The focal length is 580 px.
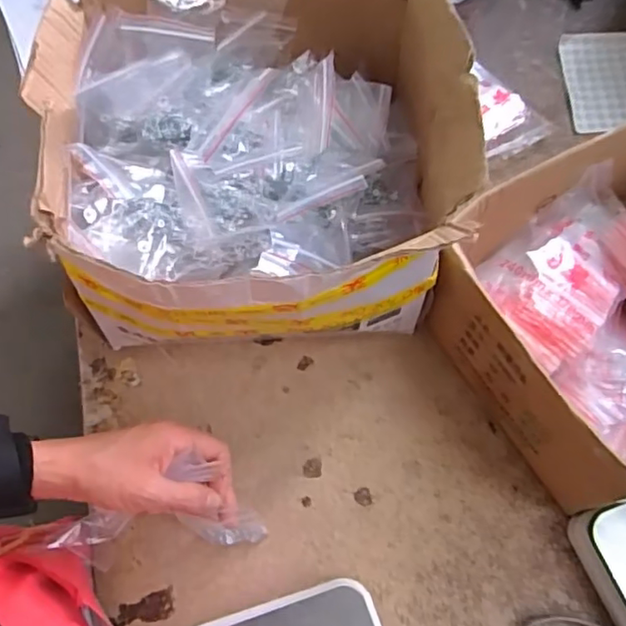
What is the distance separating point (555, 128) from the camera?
2.354 ft

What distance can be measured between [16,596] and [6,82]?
222.8cm

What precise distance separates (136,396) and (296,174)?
0.269 meters

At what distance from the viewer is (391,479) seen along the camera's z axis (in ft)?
1.778

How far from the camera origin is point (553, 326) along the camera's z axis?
1.778ft

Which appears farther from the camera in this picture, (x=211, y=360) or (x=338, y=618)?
(x=211, y=360)

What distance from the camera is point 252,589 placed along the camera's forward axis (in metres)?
0.494

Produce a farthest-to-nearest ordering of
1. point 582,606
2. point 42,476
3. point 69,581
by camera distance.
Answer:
point 582,606
point 69,581
point 42,476

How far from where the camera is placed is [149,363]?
588 mm

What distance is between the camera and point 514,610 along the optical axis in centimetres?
49.5

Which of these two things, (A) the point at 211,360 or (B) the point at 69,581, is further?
(A) the point at 211,360

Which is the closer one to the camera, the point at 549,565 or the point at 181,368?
the point at 549,565

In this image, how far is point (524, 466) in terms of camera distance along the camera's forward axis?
548mm

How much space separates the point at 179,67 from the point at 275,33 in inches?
5.06

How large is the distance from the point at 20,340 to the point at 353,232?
1.541m

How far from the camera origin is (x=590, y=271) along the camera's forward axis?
0.559m

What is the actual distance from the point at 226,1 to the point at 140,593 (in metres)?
0.546

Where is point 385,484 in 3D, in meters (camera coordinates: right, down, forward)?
(0.067, 0.167, 0.539)

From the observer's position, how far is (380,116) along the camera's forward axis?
1.759 feet

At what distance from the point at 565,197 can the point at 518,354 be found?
20.8 cm

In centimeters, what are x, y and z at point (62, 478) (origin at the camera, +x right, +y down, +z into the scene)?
(-17.9, 11.9, 38.5)

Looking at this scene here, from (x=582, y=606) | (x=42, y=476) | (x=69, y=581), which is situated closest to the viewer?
(x=42, y=476)

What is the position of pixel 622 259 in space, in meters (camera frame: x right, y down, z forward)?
(0.290, -0.044, 0.587)
